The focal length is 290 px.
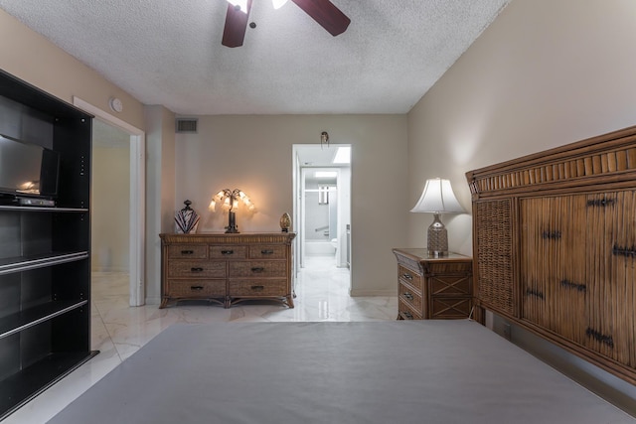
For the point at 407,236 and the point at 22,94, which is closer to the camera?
the point at 22,94

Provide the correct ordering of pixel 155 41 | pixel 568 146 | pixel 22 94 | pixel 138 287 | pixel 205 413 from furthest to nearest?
pixel 138 287 > pixel 155 41 > pixel 22 94 > pixel 568 146 > pixel 205 413

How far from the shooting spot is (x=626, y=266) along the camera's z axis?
0.92 meters

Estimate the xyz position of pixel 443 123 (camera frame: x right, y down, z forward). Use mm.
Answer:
(1194, -840, 2783)

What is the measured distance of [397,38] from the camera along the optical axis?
2227mm

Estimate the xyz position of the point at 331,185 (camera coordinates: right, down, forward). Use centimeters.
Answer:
(40, -81, 882)

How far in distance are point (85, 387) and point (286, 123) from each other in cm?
328

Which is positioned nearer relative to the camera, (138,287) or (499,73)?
(499,73)

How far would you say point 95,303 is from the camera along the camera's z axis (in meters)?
3.70

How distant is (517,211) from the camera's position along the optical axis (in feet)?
4.67

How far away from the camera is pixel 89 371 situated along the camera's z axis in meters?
2.05

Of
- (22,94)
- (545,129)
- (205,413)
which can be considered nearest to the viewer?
(205,413)

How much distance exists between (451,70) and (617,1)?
1560 millimetres

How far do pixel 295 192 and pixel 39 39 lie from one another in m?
3.07

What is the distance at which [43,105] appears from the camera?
206 cm

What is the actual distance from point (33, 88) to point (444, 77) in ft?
10.3

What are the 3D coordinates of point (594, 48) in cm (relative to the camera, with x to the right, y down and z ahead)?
(115, -68, 122)

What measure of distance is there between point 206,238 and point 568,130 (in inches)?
130

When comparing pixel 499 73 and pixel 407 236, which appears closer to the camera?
pixel 499 73

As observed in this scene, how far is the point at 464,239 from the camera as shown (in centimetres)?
236

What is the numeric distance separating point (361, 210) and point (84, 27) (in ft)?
10.5

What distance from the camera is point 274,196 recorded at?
12.9 feet

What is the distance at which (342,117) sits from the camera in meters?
3.94
